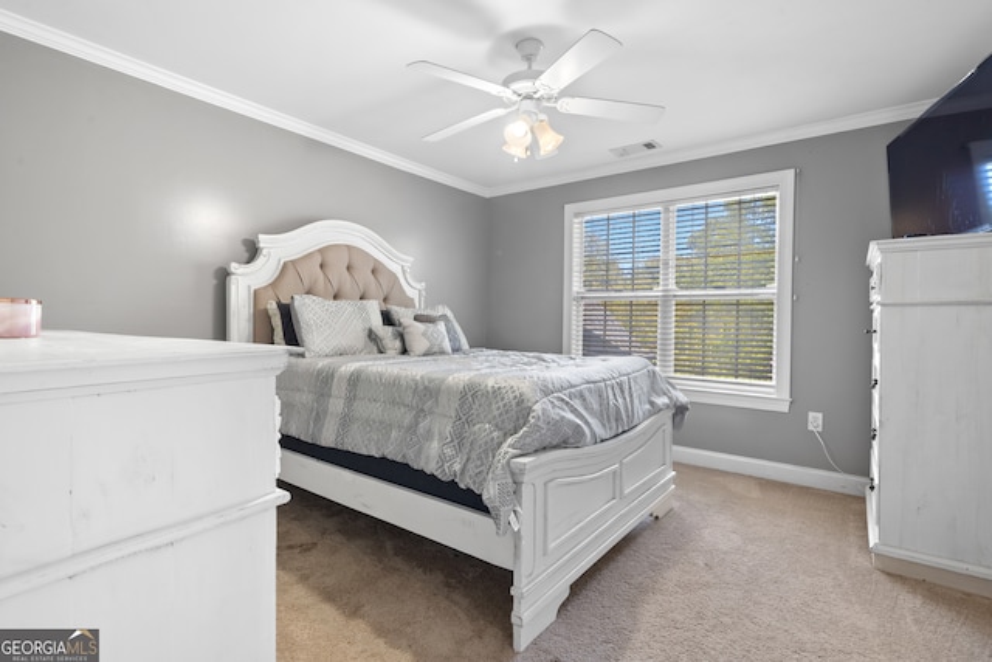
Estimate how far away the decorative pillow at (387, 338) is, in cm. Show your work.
Endpoints: (369, 339), (403, 339)
Physical size ≈ 20.0 cm
Size in the image = 403 − 369 = 34 px
Focal length ≈ 470 px
Distance from the camera = focal length × physical size / size in the image = 470 × 20.0 / 34 = 276.5 cm
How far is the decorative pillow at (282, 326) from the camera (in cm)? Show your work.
Endpoints: (277, 302), (286, 345)
Physical size ≈ 25.9 cm
Size in the image = √((286 − 277)² + (345 − 302)²) = 44 px
Distance from the camera = focal length × physical size / size in the image = 470 × 25.9 / 44 = 276.7 cm
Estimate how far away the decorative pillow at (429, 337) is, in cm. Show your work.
Endpoints: (402, 337), (448, 337)
Physical size ≈ 27.2 cm
Size in the image = 448 − 402 = 46 px
Distance from the camera = focal length × physical size / size in the image = 470 × 27.2 / 46 = 277.9 cm
